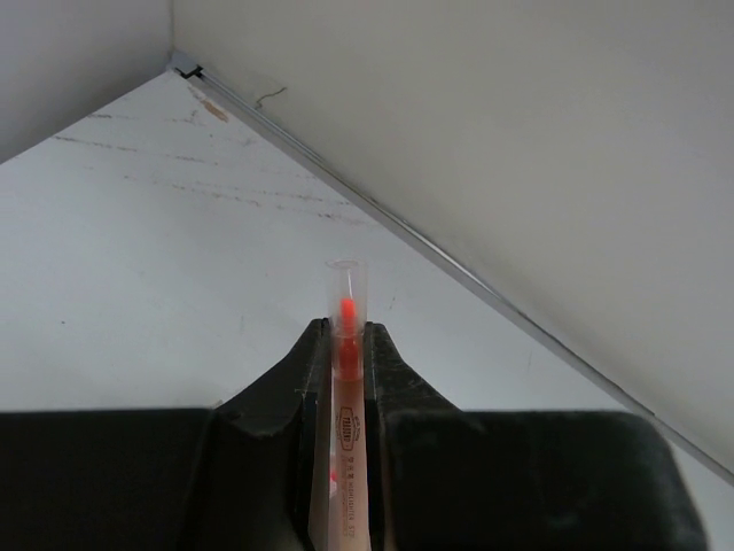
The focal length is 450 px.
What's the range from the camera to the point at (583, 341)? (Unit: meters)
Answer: Roughly 0.467 m from the viewpoint.
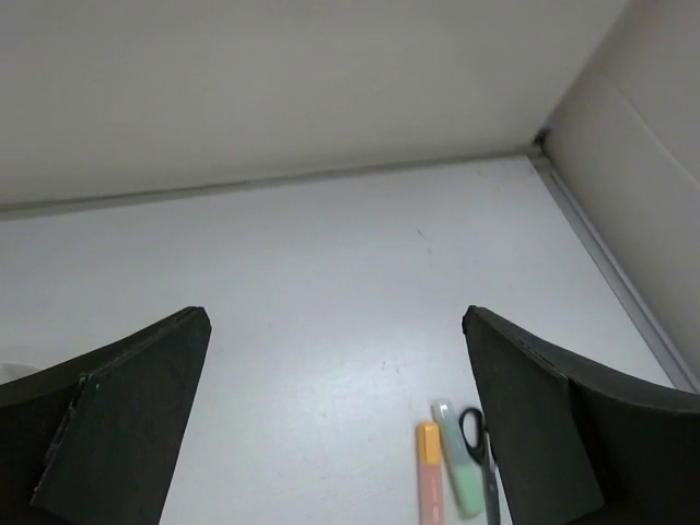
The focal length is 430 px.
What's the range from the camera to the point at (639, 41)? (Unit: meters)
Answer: Roughly 0.604 m from the viewpoint.
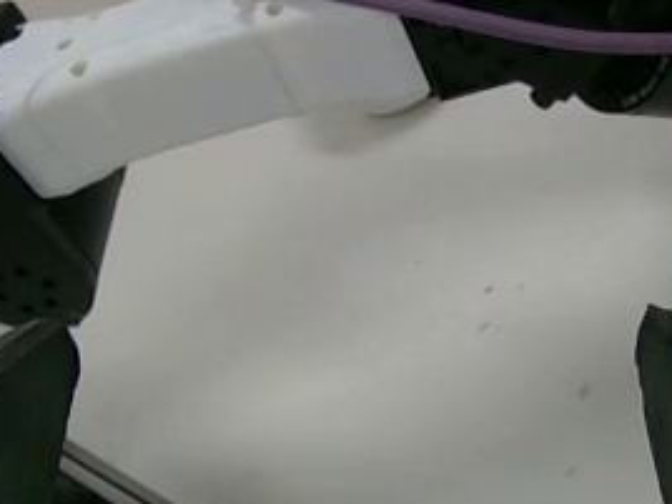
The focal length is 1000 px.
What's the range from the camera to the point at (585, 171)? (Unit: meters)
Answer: Roughly 0.627 m from the viewpoint.
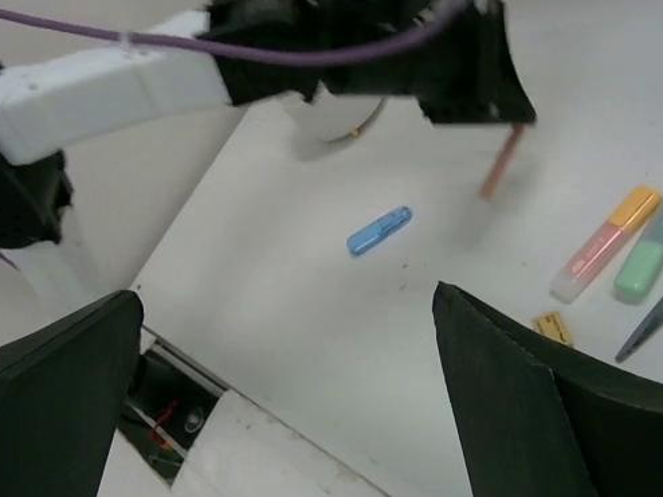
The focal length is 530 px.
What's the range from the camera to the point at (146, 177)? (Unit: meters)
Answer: Roughly 0.936 m from the viewpoint.
